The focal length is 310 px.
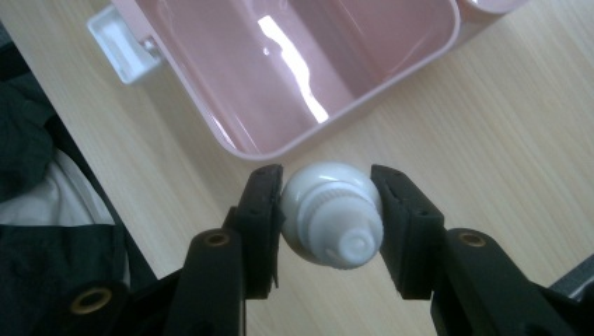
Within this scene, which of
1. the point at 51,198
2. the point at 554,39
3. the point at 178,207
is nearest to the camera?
the point at 178,207

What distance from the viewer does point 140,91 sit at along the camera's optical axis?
0.959ft

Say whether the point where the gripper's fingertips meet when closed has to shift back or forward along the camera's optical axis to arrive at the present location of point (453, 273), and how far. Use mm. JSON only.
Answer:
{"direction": "back", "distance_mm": 49}

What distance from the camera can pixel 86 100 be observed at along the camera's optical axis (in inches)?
11.37

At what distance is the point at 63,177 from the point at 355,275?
0.367 meters

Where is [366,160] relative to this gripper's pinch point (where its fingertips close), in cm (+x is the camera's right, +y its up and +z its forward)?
(6.0, 1.4, 18.7)

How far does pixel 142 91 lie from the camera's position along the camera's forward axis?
292 mm

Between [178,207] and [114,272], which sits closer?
[178,207]

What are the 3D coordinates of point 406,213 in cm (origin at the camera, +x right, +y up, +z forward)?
(2.7, -1.1, 7.5)

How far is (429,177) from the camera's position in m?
0.301

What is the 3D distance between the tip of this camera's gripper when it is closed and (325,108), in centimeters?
19.7

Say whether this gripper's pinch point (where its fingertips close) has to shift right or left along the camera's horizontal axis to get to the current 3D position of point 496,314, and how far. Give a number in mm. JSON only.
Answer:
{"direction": "right", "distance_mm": 24}

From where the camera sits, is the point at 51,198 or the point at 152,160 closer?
the point at 152,160

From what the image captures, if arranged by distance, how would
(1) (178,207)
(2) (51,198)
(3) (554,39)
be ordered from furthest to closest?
(2) (51,198) > (3) (554,39) > (1) (178,207)

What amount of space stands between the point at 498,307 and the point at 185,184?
274 mm

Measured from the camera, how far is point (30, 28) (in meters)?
0.292

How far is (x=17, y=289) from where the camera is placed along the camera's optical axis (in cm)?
33.0

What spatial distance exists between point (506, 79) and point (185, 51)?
12.91 inches

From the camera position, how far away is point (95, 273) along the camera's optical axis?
36.6 centimetres

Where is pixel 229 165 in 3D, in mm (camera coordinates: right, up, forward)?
(-64, 2, 291)

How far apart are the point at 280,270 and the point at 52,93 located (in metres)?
0.275

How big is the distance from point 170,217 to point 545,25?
16.98 inches

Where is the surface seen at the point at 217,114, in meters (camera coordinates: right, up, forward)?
(-0.076, 0.052, 0.294)

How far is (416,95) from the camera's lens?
30.7 centimetres

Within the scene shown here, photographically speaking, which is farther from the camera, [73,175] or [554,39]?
[73,175]

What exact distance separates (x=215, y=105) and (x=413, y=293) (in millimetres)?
260

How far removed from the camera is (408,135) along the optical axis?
303mm
